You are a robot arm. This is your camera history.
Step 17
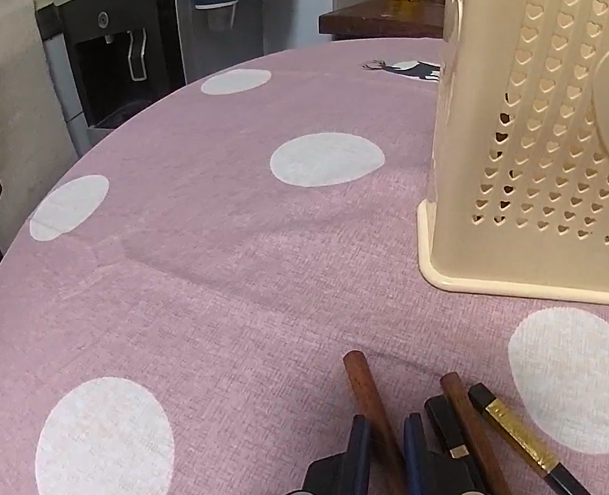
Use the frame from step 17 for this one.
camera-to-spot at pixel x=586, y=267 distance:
14 cm
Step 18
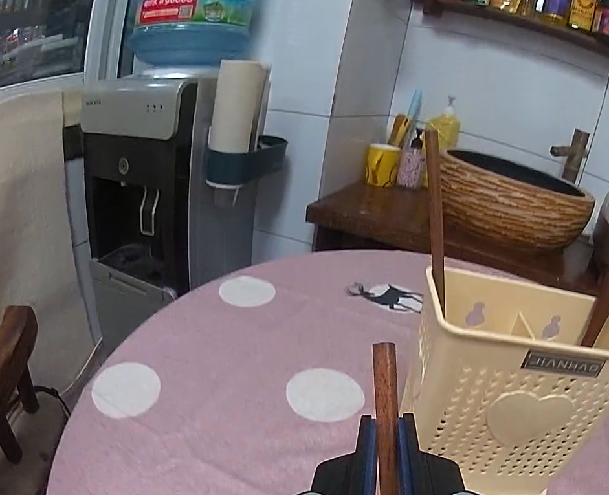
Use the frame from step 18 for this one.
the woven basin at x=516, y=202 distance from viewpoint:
66 cm
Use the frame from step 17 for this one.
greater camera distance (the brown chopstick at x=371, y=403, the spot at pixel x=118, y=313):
the spot at pixel x=118, y=313
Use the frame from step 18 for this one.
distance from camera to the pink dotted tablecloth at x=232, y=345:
39 cm
